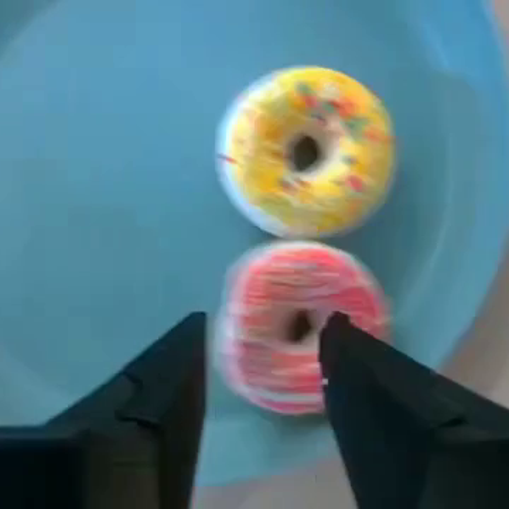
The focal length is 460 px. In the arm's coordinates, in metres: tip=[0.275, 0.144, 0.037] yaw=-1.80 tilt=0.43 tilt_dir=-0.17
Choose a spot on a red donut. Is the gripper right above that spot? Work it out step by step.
Red donut: pixel (300, 325)
Spot straight below the gripper: (268, 333)
Gap right in the picture ≈ 0.010 m
Gap up in the picture ≈ 0.002 m
Picture right, in the arm's axes = (cos(yaw), sin(yaw)) = (cos(-1.80), sin(-1.80)) = (-0.227, -0.974)
Picture up, in the arm's axes = (-sin(yaw), cos(yaw)) = (0.974, -0.227)
Move = gap right × picture right + gap up × picture up = 0.010 × (-0.227, -0.974) + 0.002 × (0.974, -0.227) = (0.000, -0.010) m
Goal = tip + move = (0.275, 0.144) + (0.000, -0.010) = (0.275, 0.134) m
Length of the move = √(0.000² + (-0.010)²) = 0.010 m
Lined up (within 0.02 m)? 0.010 < 0.02, so yes
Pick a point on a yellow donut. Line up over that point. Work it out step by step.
Yellow donut: pixel (307, 149)
Spot straight below the gripper: (268, 333)
Gap right in the picture ≈ 0.012 m
Gap up in the picture ≈ 0.051 m
Picture right, in the arm's axes = (cos(yaw), sin(yaw)) = (cos(-1.80), sin(-1.80)) = (-0.227, -0.974)
Picture up, in the arm's axes = (-sin(yaw), cos(yaw)) = (0.974, -0.227)
Move = gap right × picture right + gap up × picture up = 0.012 × (-0.227, -0.974) + 0.051 × (0.974, -0.227) = (0.047, -0.023) m
Goal = tip + move = (0.275, 0.144) + (0.047, -0.023) = (0.322, 0.121) m
Length of the move = √(0.047² + (-0.023)²) = 0.052 m
Lined up to begin with (within 0.02 m)? 0.052 ≥ 0.02, so no
